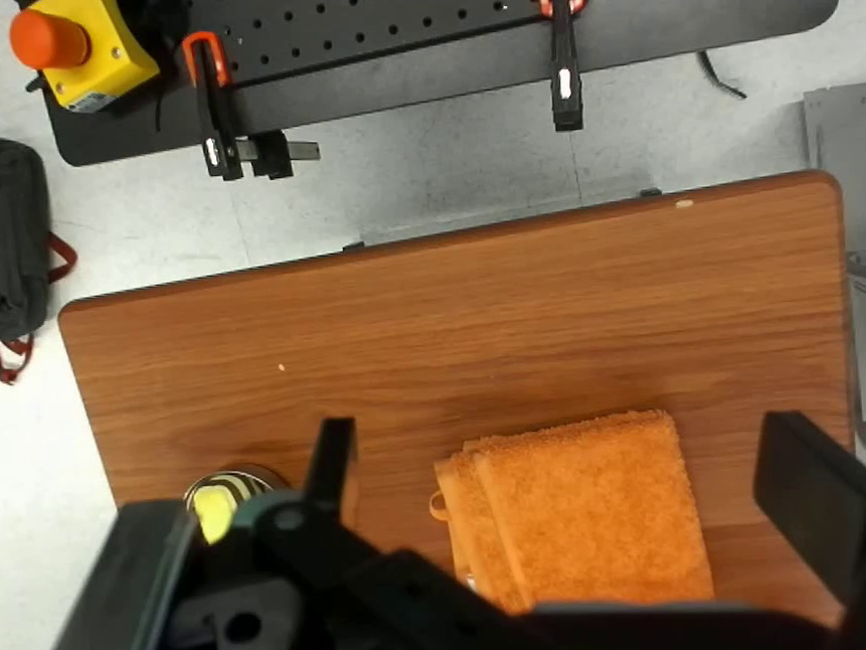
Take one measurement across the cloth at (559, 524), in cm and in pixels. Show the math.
Real size ≈ 18.0 cm
Opposite edges: (450, 544), (695, 501)
Size in the image = √((695 − 450)² + (544 − 501)²) = 249 px
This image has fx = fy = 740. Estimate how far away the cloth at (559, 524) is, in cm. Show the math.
Depth = focal length × real size ÷ size in the image = 740 × 18.0 ÷ 249 = 53.5 cm
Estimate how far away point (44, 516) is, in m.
1.61
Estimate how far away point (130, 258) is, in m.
1.40
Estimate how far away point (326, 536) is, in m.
0.11
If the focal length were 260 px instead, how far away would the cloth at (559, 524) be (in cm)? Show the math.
Depth = focal length × real size ÷ size in the image = 260 × 18.0 ÷ 249 = 18.8 cm
